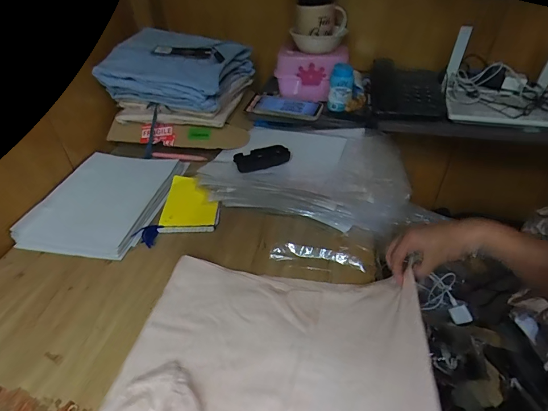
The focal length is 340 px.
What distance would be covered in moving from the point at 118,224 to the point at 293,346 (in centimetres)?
37.7

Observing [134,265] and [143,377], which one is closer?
[143,377]

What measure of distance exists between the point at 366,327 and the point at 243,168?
371mm

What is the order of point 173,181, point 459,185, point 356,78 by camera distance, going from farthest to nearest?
point 459,185 → point 356,78 → point 173,181

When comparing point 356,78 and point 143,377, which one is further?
point 356,78

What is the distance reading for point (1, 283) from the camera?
52.7cm

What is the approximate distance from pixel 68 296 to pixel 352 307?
41.6cm

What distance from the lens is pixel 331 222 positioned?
582 millimetres

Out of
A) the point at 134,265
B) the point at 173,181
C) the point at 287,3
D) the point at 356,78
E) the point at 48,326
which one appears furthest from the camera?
the point at 356,78

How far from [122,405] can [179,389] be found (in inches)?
2.42

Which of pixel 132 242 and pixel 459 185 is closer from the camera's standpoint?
pixel 132 242

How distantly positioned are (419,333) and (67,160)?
706mm

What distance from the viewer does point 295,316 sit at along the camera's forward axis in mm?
463

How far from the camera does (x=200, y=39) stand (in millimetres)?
759

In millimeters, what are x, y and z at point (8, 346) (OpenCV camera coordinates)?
(-350, 186, 450)

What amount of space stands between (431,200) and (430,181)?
0.402 feet

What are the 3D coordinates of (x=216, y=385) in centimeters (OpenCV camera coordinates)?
(-6.8, 21.3, 40.5)

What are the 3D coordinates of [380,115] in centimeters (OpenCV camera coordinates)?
(23.3, -19.8, 75.1)

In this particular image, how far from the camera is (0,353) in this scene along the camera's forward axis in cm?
44.4

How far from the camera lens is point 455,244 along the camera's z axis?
15.42 inches

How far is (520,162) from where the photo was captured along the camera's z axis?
32.49 inches

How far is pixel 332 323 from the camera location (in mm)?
451

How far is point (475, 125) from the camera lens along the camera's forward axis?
28.22 inches
